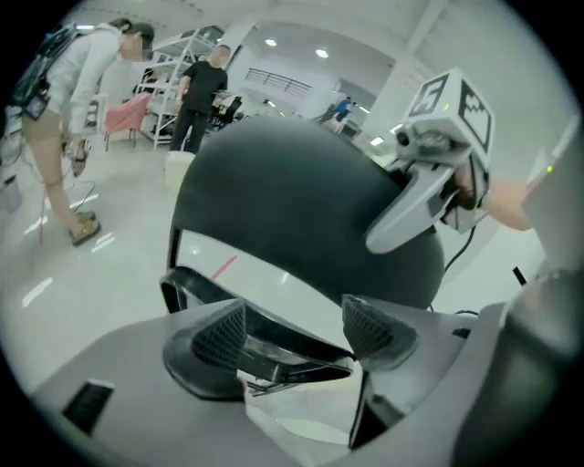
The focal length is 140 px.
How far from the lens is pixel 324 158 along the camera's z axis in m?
0.116

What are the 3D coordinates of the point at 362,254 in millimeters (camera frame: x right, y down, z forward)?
(66, 22, 126)

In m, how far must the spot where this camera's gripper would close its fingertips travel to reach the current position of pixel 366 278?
0.069

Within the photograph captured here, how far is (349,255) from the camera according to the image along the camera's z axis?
0.419 feet

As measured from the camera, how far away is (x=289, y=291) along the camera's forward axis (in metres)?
1.114

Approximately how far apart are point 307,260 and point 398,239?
8.4cm

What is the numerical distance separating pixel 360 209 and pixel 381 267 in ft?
0.212

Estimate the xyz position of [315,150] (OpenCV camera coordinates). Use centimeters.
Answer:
(1.8, -7.4, 11.5)

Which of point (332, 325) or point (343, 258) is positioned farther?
point (332, 325)

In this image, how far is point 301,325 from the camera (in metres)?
0.930

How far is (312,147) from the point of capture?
115mm

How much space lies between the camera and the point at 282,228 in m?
0.127

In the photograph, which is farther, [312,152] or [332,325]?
[332,325]

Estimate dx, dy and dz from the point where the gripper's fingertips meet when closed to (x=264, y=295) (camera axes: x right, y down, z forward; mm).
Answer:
(-239, 421, 863)

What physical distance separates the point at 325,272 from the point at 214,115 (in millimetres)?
4997

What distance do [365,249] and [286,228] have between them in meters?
0.078

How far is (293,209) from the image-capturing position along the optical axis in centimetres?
12.4

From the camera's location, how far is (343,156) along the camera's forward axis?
0.377ft

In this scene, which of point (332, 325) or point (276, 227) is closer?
point (276, 227)

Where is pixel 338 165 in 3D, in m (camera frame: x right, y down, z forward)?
(0.039, -0.061, 0.116)

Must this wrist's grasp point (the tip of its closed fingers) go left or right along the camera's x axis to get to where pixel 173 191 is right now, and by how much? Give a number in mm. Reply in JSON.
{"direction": "left", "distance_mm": 1228}

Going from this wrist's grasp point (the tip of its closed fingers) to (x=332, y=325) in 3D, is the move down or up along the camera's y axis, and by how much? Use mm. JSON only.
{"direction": "down", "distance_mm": 766}

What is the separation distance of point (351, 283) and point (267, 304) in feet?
3.176

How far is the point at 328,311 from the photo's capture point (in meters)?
1.146
